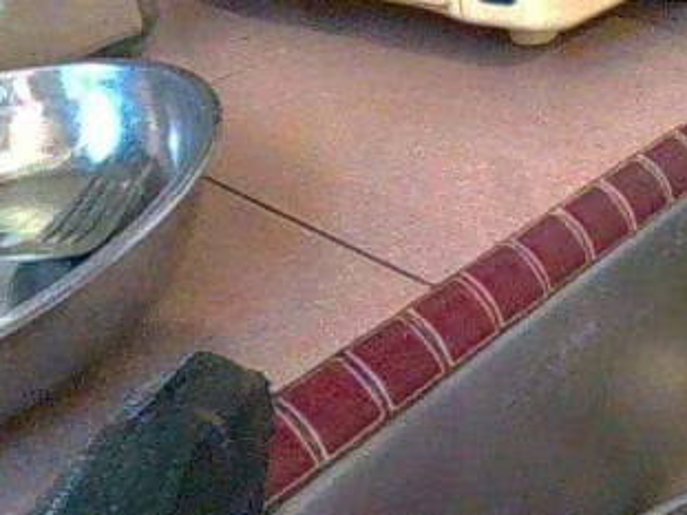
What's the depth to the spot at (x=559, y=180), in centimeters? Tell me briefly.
The distance from the camera to the spot at (x=559, y=180) is 25.3 cm.
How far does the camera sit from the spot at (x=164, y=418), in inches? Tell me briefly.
From the lens, the spot at (x=164, y=418) is about 3.2 in away.
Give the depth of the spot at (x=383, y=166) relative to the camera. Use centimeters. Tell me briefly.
The spot at (x=383, y=166) is at a depth of 27.6 cm.
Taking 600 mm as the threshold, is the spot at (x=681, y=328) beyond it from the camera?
No
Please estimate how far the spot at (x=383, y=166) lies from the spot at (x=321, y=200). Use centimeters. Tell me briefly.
A string stretched from the spot at (x=383, y=166) to the spot at (x=321, y=200) would measure 2.4 cm.
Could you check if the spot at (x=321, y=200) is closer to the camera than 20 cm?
No
